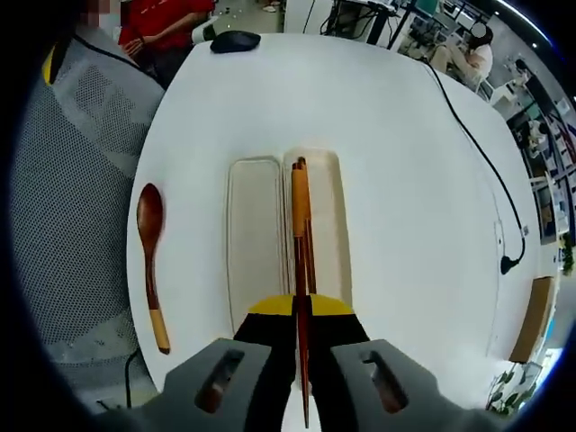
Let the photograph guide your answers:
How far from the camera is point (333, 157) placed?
18.8 centimetres

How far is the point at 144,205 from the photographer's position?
0.492 feet

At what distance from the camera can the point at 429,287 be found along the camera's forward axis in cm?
17.1

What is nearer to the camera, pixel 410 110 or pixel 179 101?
pixel 179 101

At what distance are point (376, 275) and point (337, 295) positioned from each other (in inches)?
1.88

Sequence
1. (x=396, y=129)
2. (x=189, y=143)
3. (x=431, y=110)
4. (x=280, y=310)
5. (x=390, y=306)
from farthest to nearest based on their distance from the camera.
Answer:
(x=431, y=110)
(x=396, y=129)
(x=189, y=143)
(x=390, y=306)
(x=280, y=310)

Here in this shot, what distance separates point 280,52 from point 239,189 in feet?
0.892

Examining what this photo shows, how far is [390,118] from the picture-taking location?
22.8 centimetres

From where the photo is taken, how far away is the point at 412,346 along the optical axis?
0.151 m

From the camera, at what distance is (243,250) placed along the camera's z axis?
0.166 meters

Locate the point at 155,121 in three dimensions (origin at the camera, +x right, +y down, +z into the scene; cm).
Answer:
(-20.7, -13.0, 19.7)

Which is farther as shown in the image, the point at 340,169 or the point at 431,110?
the point at 431,110

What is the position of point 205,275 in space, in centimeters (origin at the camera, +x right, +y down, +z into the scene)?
(-8.6, 6.2, 15.7)

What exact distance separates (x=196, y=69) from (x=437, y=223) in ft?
1.452

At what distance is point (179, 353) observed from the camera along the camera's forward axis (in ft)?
0.423

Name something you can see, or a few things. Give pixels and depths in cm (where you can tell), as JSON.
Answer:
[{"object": "chopstick", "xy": [298, 225]}, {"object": "counter", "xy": [423, 198], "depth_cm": 19.9}, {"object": "case", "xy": [328, 225], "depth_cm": 17.2}]

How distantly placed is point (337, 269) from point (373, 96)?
251mm

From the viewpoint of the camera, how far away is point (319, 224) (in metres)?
0.172
